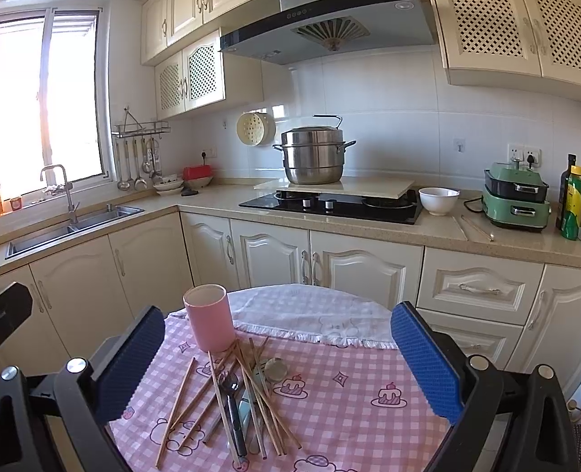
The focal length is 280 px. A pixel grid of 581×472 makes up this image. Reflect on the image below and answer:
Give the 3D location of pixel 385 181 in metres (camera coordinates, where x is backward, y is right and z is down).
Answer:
(-1.173, 0.422, -0.240)

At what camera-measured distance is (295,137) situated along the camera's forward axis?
1.13 metres

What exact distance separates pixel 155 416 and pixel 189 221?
3.867 ft

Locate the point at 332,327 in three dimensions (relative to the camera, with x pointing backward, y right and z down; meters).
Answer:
(-0.537, 0.084, 0.183)

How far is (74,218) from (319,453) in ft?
5.51

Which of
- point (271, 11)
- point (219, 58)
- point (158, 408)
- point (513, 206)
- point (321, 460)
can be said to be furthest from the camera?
point (219, 58)

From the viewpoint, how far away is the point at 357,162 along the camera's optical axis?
4.568 ft

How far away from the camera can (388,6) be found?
2.103 feet

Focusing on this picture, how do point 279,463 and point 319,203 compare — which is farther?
point 319,203

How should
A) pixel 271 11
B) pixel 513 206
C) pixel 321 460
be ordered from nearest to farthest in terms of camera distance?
1. pixel 321 460
2. pixel 513 206
3. pixel 271 11

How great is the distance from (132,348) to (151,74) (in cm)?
218.4

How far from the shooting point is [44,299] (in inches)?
32.97

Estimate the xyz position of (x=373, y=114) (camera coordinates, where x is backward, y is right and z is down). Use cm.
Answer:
(-125.0, 41.6, -59.9)

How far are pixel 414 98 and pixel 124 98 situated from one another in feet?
5.89

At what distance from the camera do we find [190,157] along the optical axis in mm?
2037

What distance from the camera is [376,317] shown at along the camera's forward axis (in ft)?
1.80

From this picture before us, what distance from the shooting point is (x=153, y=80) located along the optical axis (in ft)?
5.38

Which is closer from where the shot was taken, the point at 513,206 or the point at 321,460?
the point at 321,460

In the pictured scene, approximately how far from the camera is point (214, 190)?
5.750 feet

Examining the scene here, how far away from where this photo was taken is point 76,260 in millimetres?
973

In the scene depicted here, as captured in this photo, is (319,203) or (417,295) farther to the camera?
(319,203)

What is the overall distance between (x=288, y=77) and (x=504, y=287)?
1481 millimetres

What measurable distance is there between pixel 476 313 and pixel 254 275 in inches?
36.21
